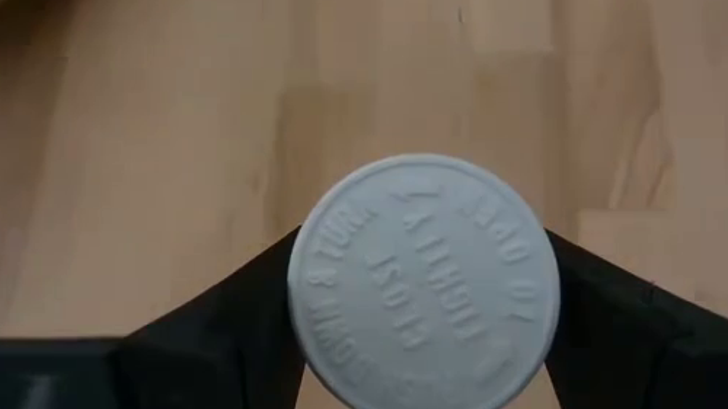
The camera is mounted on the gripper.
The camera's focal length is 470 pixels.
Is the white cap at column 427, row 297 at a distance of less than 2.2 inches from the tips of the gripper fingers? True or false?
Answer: True.
